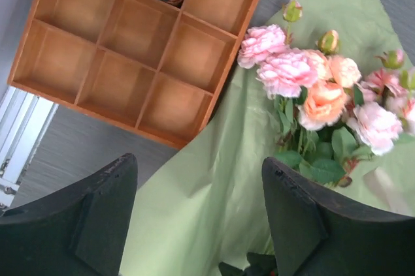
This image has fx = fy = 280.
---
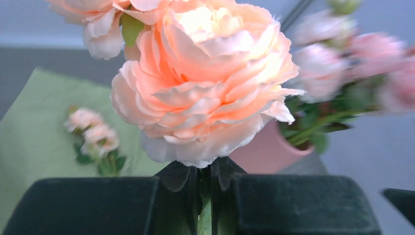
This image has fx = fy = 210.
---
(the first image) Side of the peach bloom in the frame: right.
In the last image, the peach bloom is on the left.
